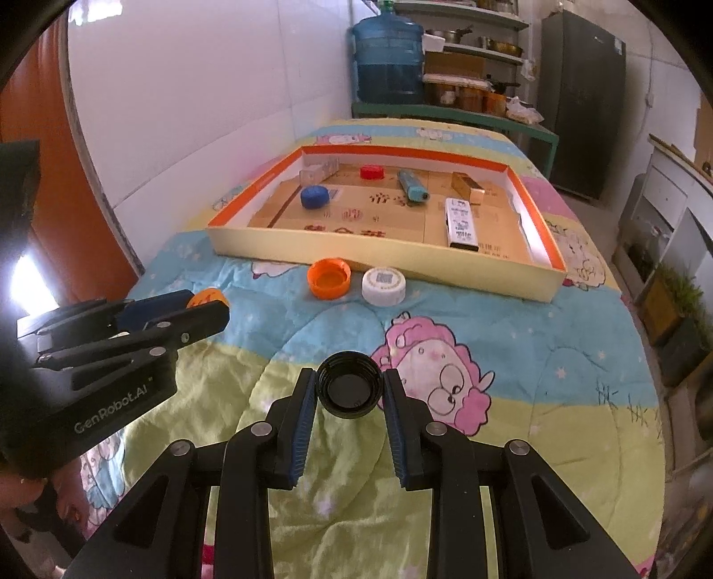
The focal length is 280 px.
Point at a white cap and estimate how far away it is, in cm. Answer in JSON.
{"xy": [382, 284], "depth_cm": 18.1}
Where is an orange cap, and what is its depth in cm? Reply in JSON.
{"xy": [328, 276], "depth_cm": 20.4}
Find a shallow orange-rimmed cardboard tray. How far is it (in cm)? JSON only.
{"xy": [243, 230], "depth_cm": 20.6}
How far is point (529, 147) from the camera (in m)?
1.641
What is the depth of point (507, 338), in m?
0.162
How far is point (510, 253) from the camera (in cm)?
21.8
